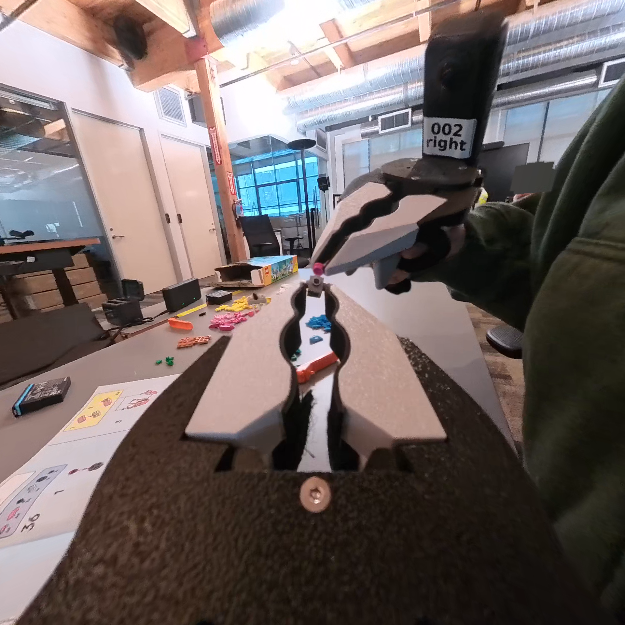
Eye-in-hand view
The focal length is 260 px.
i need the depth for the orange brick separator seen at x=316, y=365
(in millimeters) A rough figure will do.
325 mm.
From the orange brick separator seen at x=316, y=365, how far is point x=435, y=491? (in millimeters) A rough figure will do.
278 mm.
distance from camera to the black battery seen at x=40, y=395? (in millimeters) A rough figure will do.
308 mm.
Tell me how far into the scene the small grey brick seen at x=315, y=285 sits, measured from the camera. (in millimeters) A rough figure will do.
145 mm.
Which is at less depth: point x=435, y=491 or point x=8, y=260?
Point x=435, y=491.
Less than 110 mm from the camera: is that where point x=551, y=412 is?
No.
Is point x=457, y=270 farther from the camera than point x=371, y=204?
Yes.
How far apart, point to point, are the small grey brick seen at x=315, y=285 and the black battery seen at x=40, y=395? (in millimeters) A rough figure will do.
377 mm.
